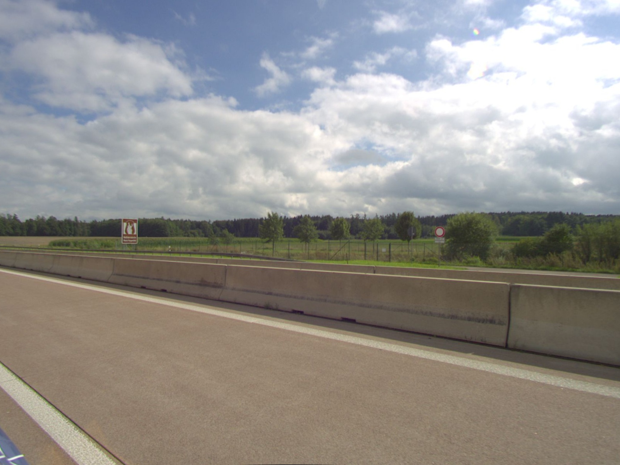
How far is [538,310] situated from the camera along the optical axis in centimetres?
508

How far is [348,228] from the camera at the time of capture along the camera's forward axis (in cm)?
7277

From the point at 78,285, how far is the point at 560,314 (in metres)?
13.1

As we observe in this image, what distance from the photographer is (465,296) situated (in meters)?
5.61

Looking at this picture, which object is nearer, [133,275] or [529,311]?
[529,311]

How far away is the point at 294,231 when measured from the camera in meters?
73.2

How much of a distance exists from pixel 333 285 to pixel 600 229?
6100cm

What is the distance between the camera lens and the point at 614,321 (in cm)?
460

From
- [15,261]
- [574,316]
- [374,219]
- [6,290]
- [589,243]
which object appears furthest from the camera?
[374,219]

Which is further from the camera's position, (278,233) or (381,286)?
(278,233)

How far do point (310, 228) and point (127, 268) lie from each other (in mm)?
60676

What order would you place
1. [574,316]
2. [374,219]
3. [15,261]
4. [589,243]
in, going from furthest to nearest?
[374,219] > [589,243] > [15,261] > [574,316]

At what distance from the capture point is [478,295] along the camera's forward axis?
5.52 metres

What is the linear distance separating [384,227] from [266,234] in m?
21.7

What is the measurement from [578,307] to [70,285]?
1331 centimetres

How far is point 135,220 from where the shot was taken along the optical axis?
56.5 meters

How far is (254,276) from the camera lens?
838 centimetres

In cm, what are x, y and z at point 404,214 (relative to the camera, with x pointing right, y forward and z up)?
(1660, 6930, 310)

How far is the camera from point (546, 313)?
16.5 feet

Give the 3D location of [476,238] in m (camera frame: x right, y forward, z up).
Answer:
(26.52, 63.06, -0.89)

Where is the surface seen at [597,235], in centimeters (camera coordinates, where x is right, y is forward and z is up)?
(3975, 5560, -45)

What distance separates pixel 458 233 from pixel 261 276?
58.3 meters

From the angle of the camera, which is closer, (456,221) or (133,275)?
(133,275)
